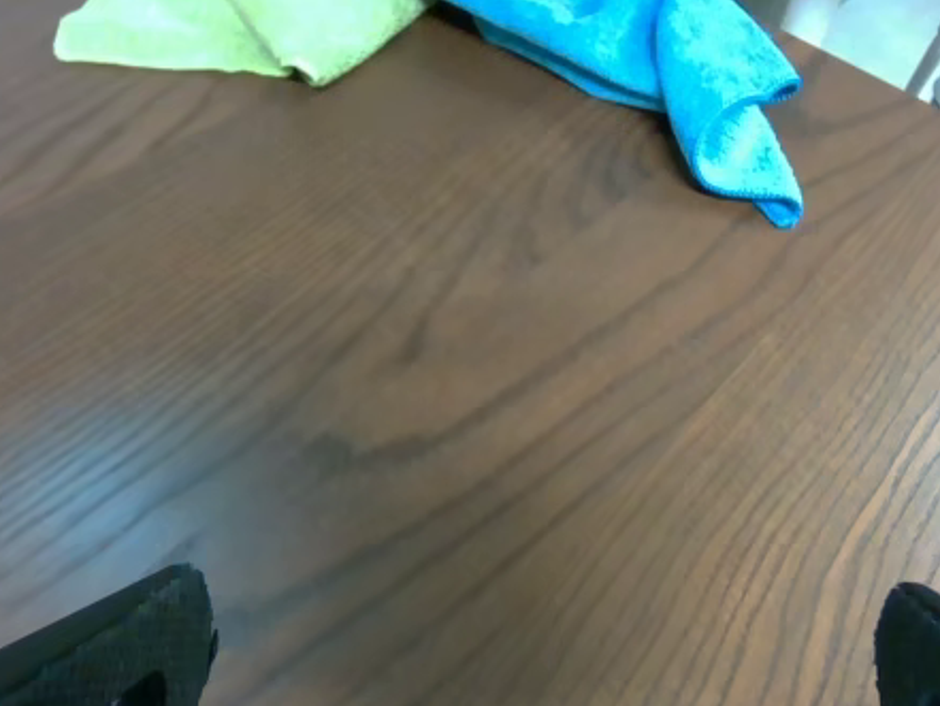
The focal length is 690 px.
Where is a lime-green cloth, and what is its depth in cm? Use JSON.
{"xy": [271, 37], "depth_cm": 35.7}
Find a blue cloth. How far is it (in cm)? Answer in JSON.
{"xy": [672, 54], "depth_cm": 34.6}
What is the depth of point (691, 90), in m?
0.338
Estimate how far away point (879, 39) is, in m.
1.895
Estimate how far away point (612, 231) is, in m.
0.329
